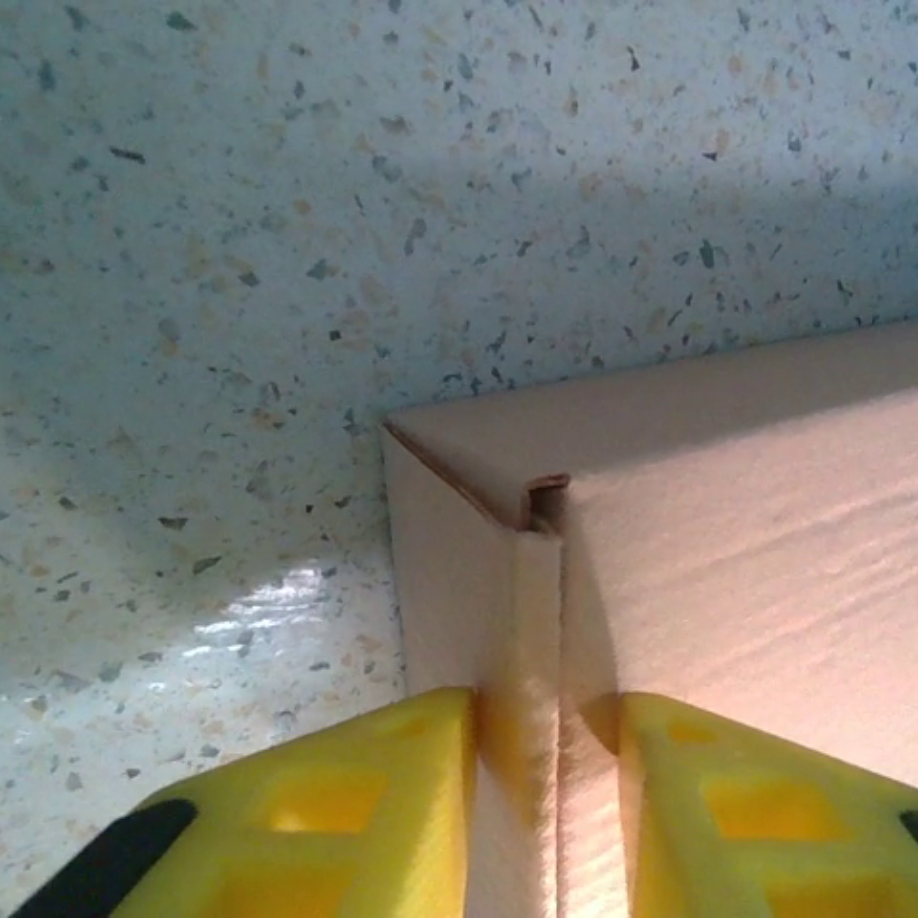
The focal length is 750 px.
Is the box at [821, 536] inside 0.84 inches of the manipulator's finger tips? Write 1 for yes and 0 for no.
Answer:
0
